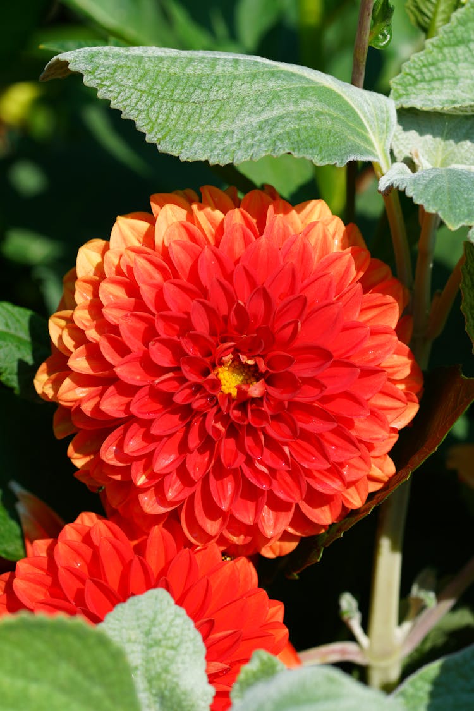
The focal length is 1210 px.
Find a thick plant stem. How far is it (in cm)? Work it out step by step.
Position in the image: (399, 504)
Edge pixels: (378, 684), (431, 215)
Size in the image = √((431 − 378)² + (684 − 215)²) = 472 px
Real size ≈ 13.5 cm
Depth = focal length × real size ÷ size in the image = 1210 × 13.5 ÷ 472 = 34.6 cm
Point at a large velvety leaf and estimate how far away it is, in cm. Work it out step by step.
Position in the image: (235, 103)
Edge pixels: (45, 69), (392, 135)
Size in the image = √((392 − 45)² + (135 − 69)²) = 353 px
Real size ≈ 9.1 cm
Depth = focal length × real size ÷ size in the image = 1210 × 9.1 ÷ 353 = 31.2 cm
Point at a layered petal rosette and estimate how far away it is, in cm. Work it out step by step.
Position in the image: (232, 369)
Edge pixels: (61, 306), (402, 426)
Size in the image = √((402 − 61)² + (426 − 306)²) = 361 px
Real size ≈ 9.2 cm
Depth = focal length × real size ÷ size in the image = 1210 × 9.2 ÷ 361 = 30.8 cm
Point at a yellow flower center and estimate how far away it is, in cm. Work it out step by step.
Position in the image: (236, 375)
Edge pixels: (218, 379), (258, 370)
Size in the image = √((258 − 218)² + (379 − 370)²) = 41 px
Real size ≈ 1.1 cm
Depth = focal length × real size ÷ size in the image = 1210 × 1.1 ÷ 41 = 32.5 cm
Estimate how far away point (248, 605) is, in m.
0.300
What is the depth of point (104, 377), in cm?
31.5
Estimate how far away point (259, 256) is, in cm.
30.4
